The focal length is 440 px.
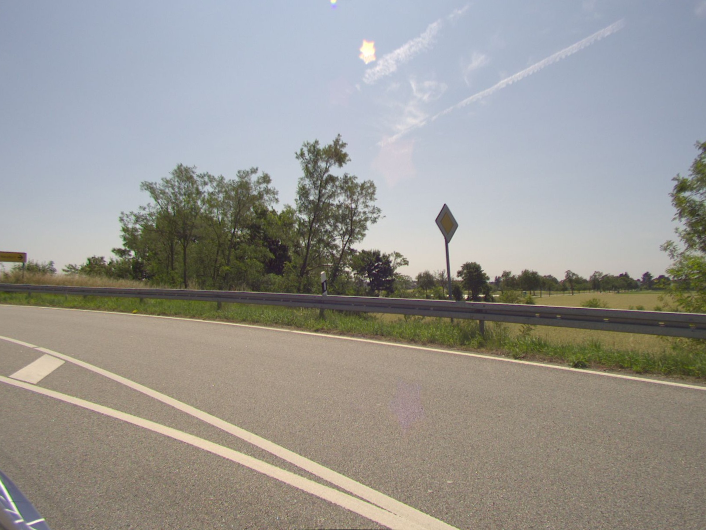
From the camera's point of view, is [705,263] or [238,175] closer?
[705,263]

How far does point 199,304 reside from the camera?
46.2 feet

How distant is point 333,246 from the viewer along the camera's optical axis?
58.6 ft

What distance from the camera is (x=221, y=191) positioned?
79.5ft

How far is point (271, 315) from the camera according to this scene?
1131 cm

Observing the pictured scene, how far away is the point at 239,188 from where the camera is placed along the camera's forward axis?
2051 centimetres

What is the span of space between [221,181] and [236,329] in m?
18.7

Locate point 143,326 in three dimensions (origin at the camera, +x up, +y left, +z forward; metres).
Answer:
(-1.51, 5.35, 11.19)

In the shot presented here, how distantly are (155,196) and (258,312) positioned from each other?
1474 centimetres

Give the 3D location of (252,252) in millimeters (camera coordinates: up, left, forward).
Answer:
(556, 4605, 20053)

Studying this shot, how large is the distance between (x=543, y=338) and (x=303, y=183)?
1418 centimetres

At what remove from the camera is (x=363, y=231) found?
21016 mm

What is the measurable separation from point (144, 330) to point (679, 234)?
53.0 feet

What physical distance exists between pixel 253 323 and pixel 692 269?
37.1 ft

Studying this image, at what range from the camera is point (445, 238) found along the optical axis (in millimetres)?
8813

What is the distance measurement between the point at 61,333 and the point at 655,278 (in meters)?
15.7

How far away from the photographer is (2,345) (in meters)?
8.71

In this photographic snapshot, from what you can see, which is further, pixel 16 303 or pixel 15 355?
pixel 16 303

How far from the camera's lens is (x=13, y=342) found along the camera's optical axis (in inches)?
354

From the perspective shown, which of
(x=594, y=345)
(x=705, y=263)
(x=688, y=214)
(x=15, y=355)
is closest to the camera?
(x=594, y=345)

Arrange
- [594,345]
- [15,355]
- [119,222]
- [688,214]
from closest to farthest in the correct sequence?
[594,345] < [15,355] < [688,214] < [119,222]

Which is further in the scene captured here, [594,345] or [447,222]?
[447,222]

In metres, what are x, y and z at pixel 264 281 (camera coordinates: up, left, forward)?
(-0.68, 3.90, 19.23)
